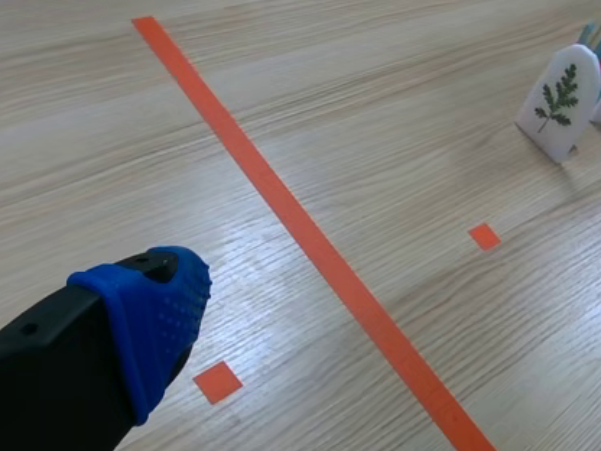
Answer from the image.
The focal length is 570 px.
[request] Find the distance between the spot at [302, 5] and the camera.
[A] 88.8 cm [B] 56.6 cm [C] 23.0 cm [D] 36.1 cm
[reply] [B] 56.6 cm
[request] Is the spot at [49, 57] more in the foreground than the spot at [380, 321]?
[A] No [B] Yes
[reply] [A] No
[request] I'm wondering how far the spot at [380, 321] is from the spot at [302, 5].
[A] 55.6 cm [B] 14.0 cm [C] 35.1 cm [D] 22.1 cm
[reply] [C] 35.1 cm
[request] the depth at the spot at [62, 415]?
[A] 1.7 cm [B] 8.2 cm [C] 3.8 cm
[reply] [B] 8.2 cm
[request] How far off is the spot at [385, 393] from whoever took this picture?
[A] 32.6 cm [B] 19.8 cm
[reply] [A] 32.6 cm
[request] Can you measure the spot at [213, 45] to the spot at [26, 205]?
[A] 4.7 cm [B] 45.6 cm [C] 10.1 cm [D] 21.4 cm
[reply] [D] 21.4 cm
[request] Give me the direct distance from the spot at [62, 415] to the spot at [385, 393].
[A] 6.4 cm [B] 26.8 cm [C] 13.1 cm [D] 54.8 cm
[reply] [B] 26.8 cm
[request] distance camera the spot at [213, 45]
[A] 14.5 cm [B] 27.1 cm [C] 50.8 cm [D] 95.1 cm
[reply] [C] 50.8 cm
